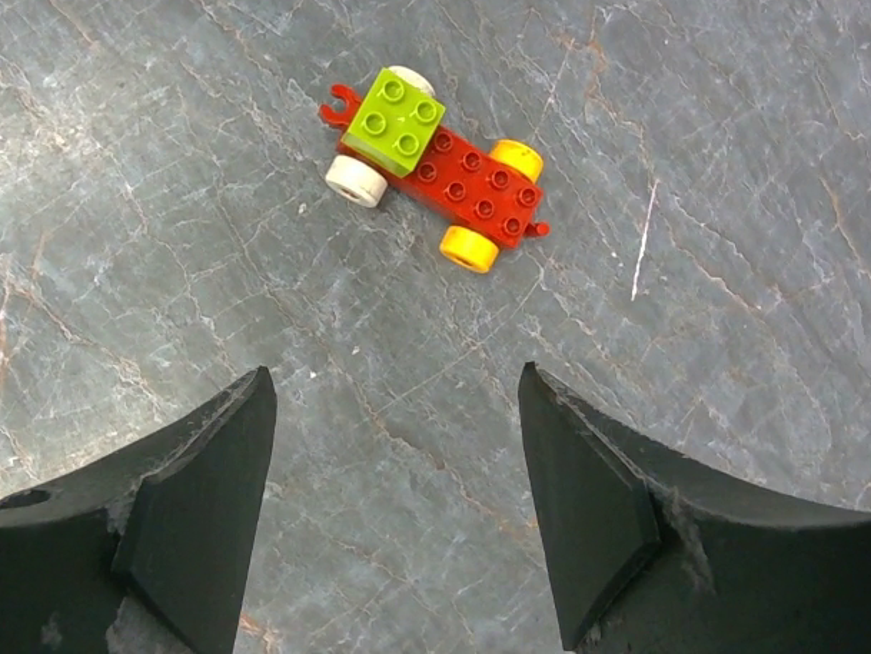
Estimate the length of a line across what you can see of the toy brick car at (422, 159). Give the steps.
Actual span ≈ 12.2 cm
Edge pixels: (330, 104), (547, 234)
Apparent span = √((547 − 330)² + (234 − 104)²) = 253 px
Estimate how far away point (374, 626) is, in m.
0.32
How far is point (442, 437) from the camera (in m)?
0.32
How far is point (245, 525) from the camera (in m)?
0.12
